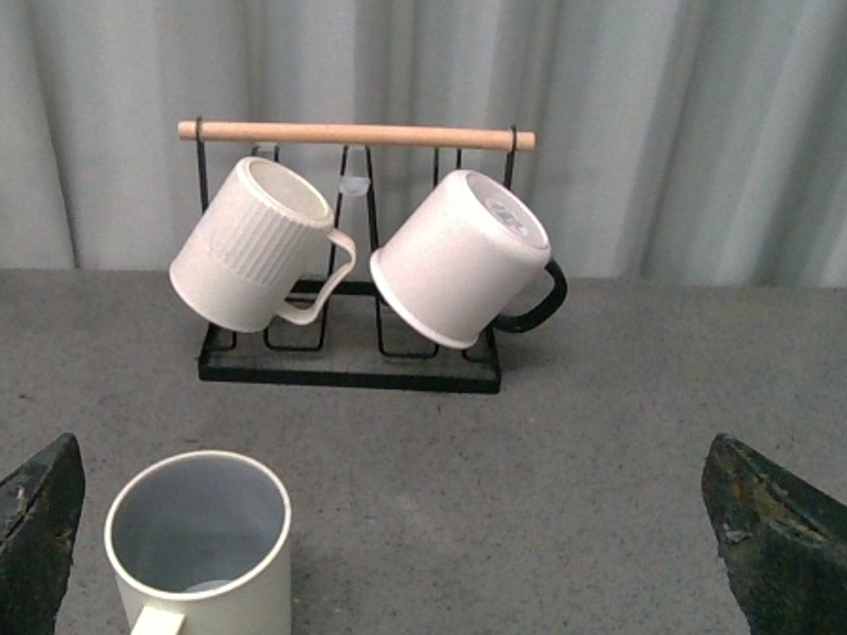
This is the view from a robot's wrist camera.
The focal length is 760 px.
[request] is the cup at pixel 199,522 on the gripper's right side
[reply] Nope.
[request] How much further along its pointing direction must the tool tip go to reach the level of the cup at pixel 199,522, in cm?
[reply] 20.0
